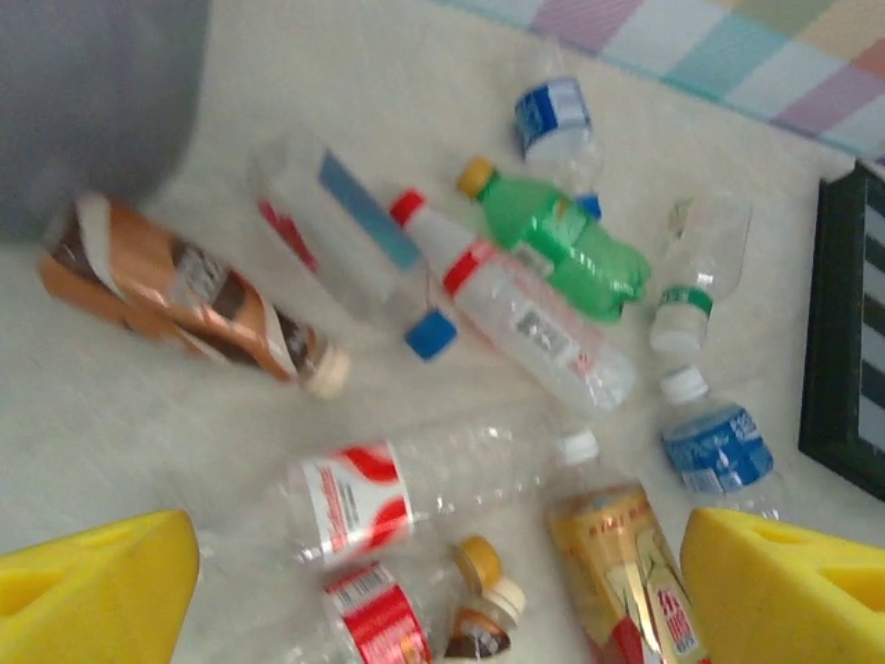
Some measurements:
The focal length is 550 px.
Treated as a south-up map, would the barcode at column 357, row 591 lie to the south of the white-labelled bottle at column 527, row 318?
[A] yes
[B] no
[B] no
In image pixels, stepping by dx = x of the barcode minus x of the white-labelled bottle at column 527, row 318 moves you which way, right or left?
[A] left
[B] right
[A] left
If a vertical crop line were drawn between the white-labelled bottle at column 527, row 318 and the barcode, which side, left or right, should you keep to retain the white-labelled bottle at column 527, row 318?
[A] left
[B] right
[B] right
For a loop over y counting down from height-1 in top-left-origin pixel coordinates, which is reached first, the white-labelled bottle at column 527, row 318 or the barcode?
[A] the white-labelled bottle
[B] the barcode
[B] the barcode
